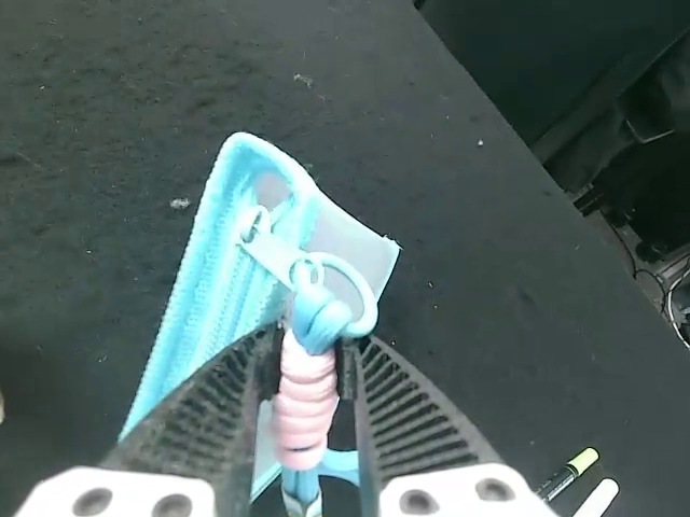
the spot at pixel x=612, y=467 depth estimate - 35.3 cm
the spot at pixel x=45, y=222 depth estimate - 29.4 cm
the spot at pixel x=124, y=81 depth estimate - 34.7 cm
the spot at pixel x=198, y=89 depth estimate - 36.3 cm
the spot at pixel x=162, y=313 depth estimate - 29.4 cm
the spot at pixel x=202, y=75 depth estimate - 36.9 cm
